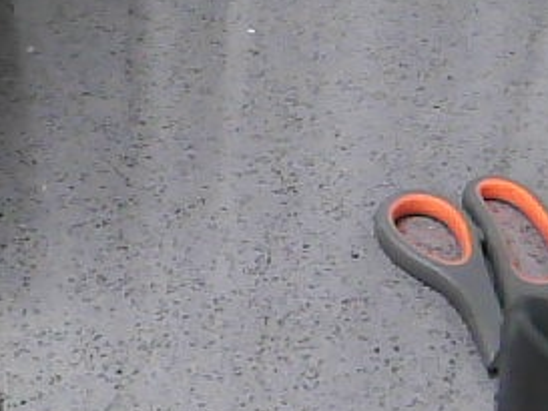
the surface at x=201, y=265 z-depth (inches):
15.6
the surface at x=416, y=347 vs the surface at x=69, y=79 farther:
surface at x=69, y=79
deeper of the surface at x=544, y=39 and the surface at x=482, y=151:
surface at x=544, y=39
